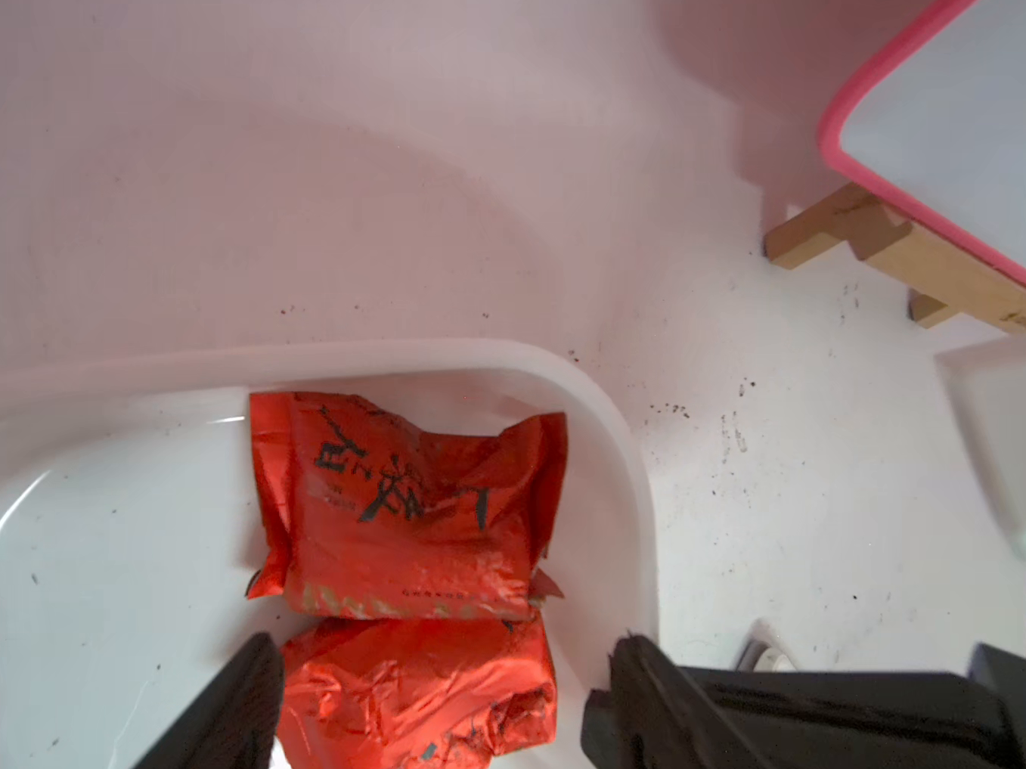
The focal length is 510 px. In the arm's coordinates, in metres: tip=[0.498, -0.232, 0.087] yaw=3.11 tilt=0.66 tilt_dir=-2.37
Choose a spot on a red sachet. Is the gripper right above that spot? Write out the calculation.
Red sachet: pixel (409, 519)
Spot straight below the gripper: (380, 596)
Error right in the image ≈ 0.009 m
Error up in the image ≈ 0.016 m
Image right, in the arm's axes = (cos(yaw), sin(yaw)) = (cos(3.11), sin(3.11)) = (-1.000, 0.032)
Image up, in the arm's axes = (-sin(yaw), cos(yaw)) = (-0.032, -1.000)
Move = error right · image right + error up · image up = 0.009 · (-1.000, 0.032) + 0.016 · (-0.032, -1.000) = (-0.010, -0.016) m
Target = tip + move = (0.498, -0.232) + (-0.010, -0.016) = (0.488, -0.248) m
Distance to move = √((-0.010)² + (-0.016)²) = 0.019 m
Lined up (within 0.02 m)? 0.019 < 0.02, so yes
